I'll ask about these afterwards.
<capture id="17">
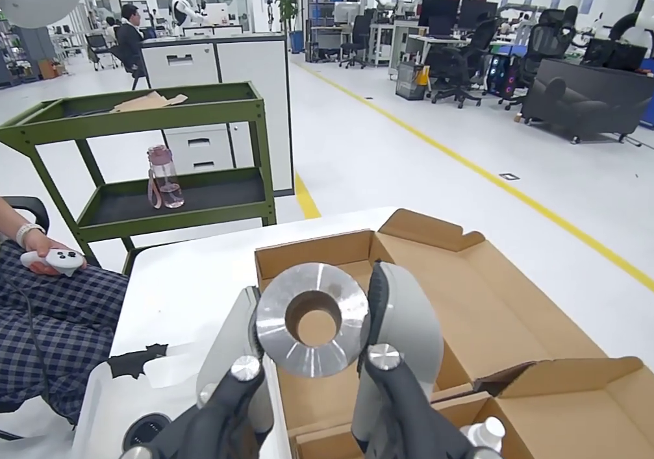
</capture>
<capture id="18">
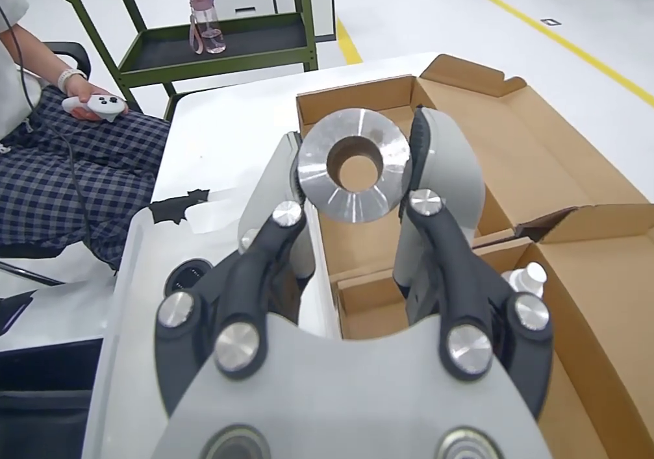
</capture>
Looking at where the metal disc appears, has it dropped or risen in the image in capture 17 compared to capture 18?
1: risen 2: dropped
2
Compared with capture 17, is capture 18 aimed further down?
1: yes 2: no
1
